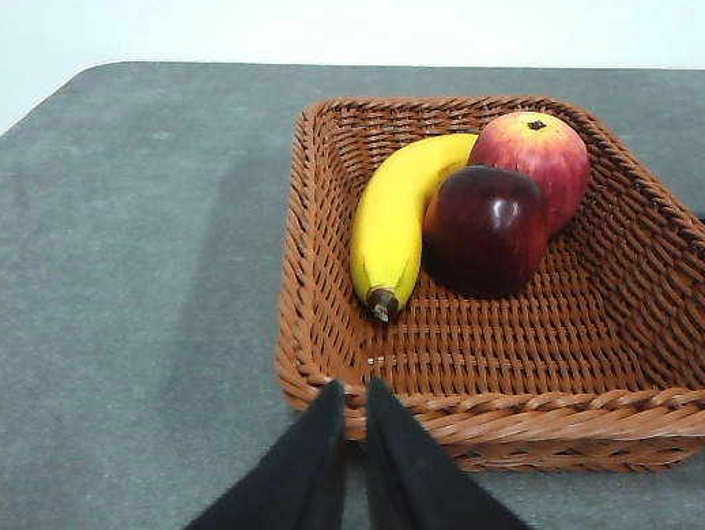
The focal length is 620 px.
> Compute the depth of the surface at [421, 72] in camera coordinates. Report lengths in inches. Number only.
27.3
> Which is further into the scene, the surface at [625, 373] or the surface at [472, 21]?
surface at [472, 21]
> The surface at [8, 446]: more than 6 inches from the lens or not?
yes
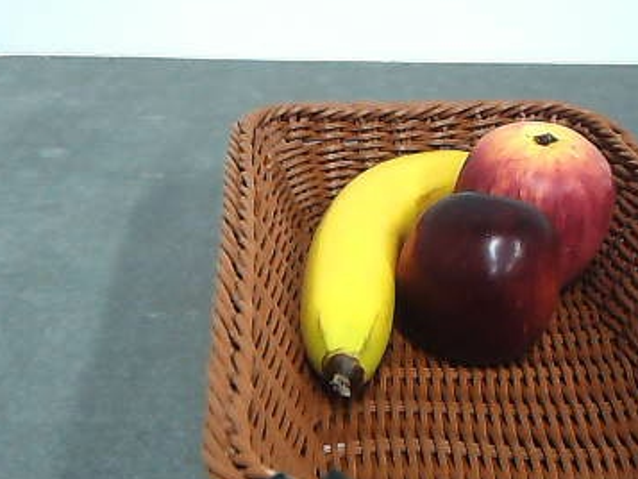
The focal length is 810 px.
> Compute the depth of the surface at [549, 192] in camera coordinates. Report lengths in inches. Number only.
13.4
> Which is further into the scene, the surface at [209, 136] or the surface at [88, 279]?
surface at [209, 136]
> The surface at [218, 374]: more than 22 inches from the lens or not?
no
